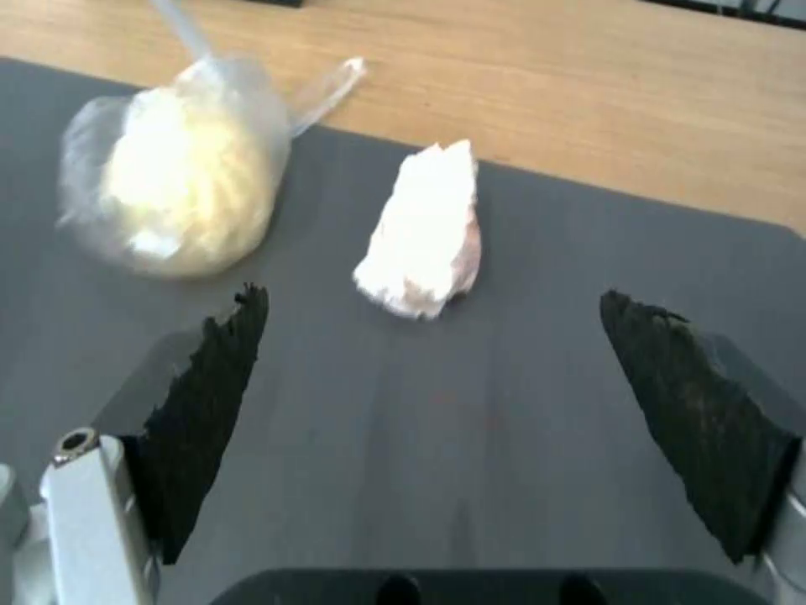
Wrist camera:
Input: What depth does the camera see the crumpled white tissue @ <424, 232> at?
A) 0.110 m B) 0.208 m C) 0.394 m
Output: B
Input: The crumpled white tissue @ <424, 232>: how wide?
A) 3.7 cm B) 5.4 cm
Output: B
